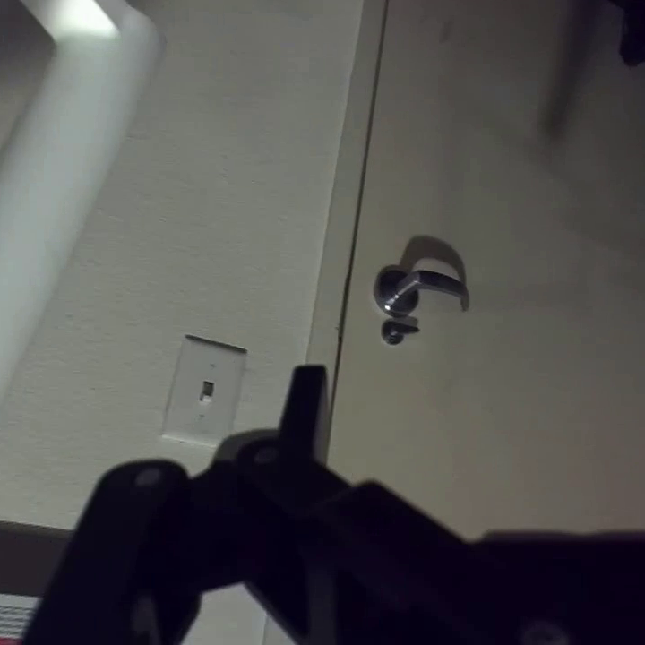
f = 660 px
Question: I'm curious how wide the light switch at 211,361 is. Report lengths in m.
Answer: Something like 0.077 meters.

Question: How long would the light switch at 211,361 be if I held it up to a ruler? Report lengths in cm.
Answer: Maybe 11.8 centimeters.

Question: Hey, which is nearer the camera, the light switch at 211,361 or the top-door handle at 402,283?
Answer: The light switch is closer.

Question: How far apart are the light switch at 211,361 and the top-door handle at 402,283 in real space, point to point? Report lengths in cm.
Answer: About 29.8 centimeters, straight-line.

